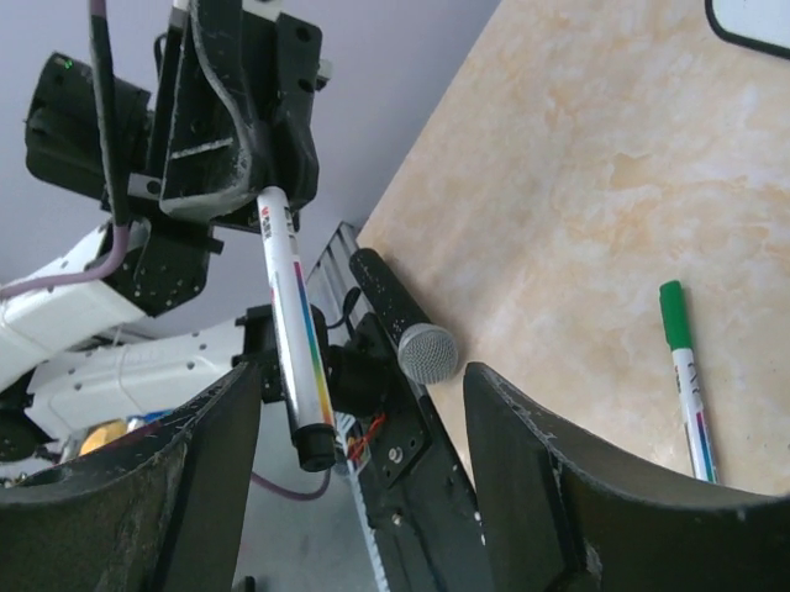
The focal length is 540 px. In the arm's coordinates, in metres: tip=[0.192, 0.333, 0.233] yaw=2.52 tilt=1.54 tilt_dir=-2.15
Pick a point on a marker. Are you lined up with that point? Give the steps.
Marker: pixel (310, 412)
Spot straight below the gripper: (363, 373)
Error right in the picture ≈ 0.003 m
Error up in the picture ≈ -0.018 m
Picture right, in the arm's axes = (cos(yaw), sin(yaw)) = (cos(2.52), sin(2.52)) = (-0.813, 0.582)
Picture up, in the arm's axes = (-sin(yaw), cos(yaw)) = (-0.582, -0.813)
Move = error right × picture right + error up × picture up = 0.003 × (-0.813, 0.582) + (-0.018) × (-0.582, -0.813) = (0.008, 0.016) m
Target = tip + move = (0.192, 0.333) + (0.008, 0.016) = (0.200, 0.349) m
Length of the move = √(0.008² + 0.016²) = 0.018 m
Lined up (within 0.02 m)? 0.018 < 0.02, so yes
